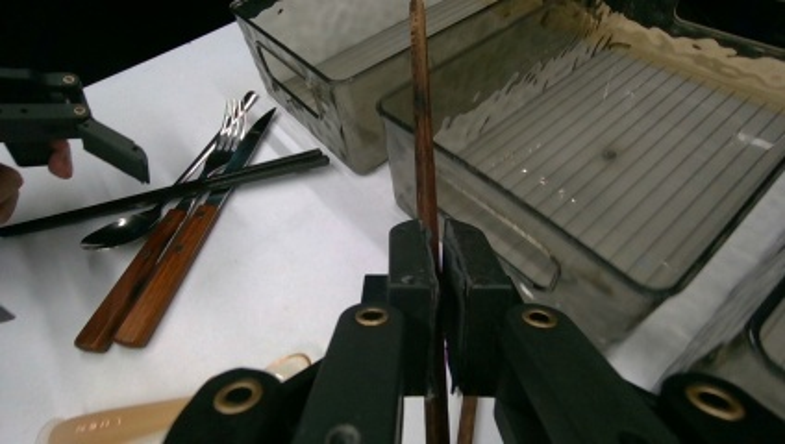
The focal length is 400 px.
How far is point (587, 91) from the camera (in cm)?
30.9
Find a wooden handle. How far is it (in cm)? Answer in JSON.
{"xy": [93, 339], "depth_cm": 21.7}
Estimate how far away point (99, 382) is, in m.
0.214
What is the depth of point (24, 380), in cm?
21.9
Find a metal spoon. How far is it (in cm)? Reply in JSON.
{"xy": [119, 234], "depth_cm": 25.7}
